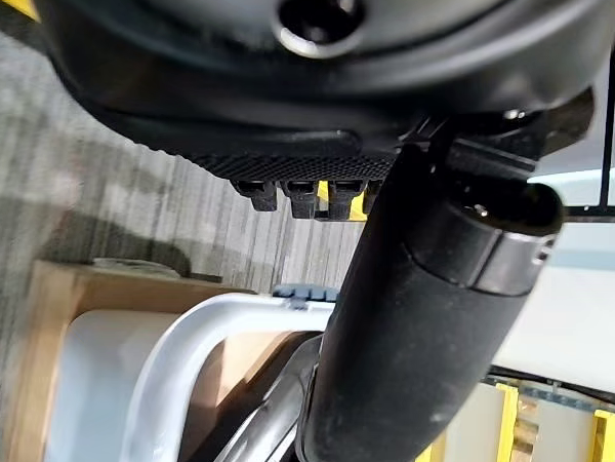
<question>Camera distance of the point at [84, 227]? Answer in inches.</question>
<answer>21.8</answer>
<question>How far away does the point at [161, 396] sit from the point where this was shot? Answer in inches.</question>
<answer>8.5</answer>
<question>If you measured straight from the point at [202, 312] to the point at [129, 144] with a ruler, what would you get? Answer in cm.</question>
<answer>48.1</answer>
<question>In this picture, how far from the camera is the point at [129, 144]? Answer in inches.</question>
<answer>23.6</answer>
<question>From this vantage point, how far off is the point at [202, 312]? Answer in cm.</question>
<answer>24.7</answer>
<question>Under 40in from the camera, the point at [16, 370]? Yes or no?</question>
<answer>Yes.</answer>
